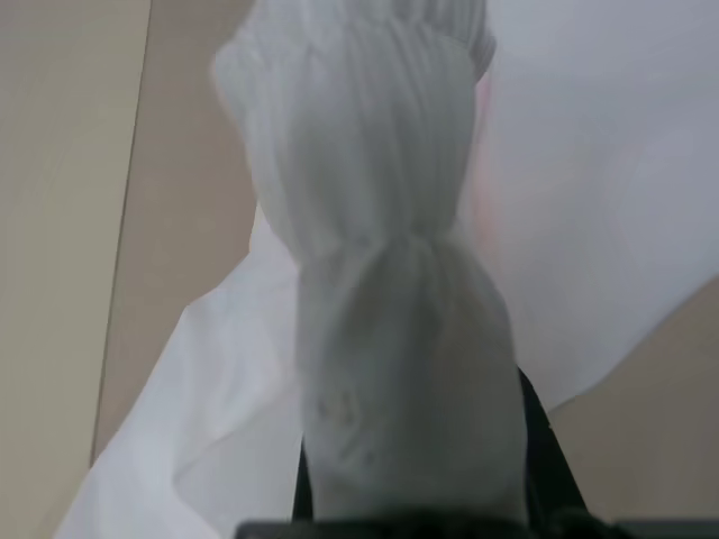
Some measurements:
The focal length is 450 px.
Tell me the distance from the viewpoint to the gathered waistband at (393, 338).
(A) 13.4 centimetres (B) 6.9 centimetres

B

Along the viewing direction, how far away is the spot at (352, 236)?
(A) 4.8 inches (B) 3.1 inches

B

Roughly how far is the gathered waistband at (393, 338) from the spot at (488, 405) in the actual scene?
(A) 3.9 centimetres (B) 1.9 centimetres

B

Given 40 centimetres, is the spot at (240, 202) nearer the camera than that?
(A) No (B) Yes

B

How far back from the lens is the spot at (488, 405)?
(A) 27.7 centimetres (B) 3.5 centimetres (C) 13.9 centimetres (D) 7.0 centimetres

D

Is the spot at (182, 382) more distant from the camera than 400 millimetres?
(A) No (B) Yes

A

